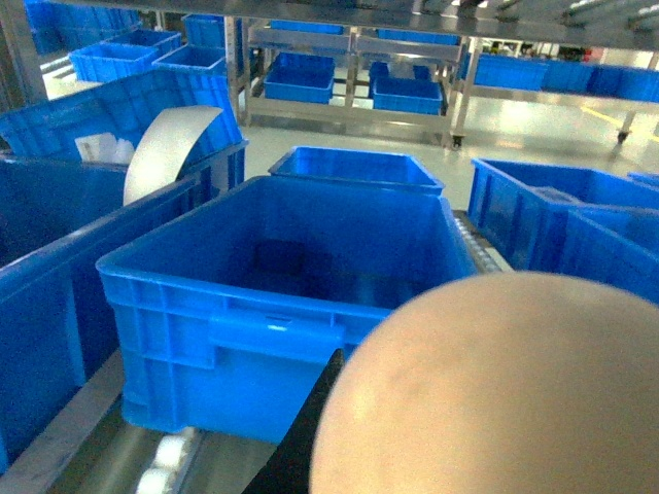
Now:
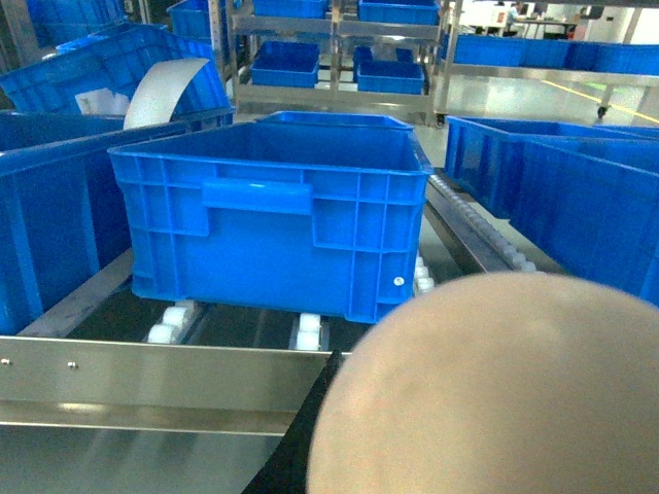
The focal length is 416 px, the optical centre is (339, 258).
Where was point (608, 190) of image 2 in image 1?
out of view
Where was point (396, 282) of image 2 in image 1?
hidden
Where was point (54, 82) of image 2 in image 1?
[52, 126]
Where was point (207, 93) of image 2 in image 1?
[219, 130]
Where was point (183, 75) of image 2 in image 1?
[193, 128]
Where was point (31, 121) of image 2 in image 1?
[25, 169]
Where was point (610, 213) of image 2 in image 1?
out of view
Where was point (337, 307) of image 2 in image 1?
hidden
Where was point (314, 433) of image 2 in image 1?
on the gripper
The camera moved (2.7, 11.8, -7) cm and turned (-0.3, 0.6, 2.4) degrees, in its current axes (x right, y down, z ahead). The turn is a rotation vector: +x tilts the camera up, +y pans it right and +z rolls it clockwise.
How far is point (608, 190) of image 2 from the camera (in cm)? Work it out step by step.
In image 1: out of view, so can't triangulate
Depth ≈ 51.2 cm
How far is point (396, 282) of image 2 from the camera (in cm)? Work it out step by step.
In image 1: hidden, so can't triangulate
Depth ≈ 41.3 cm
